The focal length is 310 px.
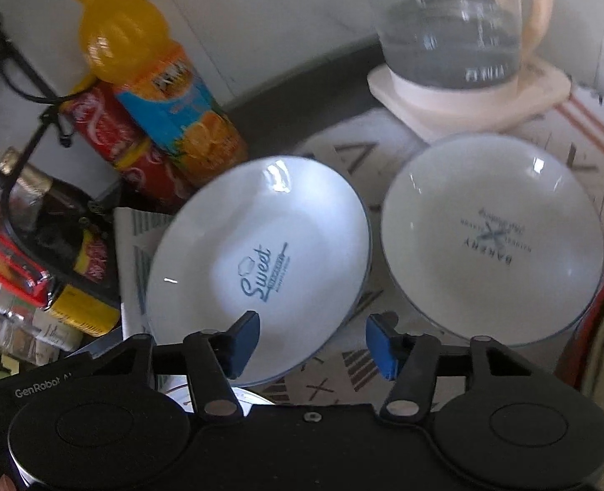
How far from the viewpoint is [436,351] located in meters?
0.080

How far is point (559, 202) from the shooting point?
0.611 feet

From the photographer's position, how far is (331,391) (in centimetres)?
20.0

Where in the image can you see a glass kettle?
(448,31)

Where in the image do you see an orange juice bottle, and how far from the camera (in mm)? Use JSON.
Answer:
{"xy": [157, 90], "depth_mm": 238}

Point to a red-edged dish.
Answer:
(603, 344)

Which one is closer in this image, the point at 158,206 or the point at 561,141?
the point at 561,141

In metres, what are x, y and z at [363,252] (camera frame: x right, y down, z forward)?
(0.042, 0.005, 0.211)

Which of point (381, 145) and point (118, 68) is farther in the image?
point (381, 145)

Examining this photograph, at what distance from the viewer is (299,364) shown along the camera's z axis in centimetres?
18.5

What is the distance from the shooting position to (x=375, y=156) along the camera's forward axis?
288mm

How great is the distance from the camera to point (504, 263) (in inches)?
7.72

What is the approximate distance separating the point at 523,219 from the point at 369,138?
17.2 cm

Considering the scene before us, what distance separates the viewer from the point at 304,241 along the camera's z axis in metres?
0.271

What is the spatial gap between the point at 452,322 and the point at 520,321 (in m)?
0.054

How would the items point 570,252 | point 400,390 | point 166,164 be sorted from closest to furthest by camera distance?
point 400,390, point 570,252, point 166,164

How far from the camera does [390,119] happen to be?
1.001 feet

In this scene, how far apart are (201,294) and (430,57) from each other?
11.71 inches

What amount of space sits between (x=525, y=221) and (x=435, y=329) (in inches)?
4.62

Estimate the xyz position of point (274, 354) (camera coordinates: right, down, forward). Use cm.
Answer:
(-2.1, 8.1, 22.3)
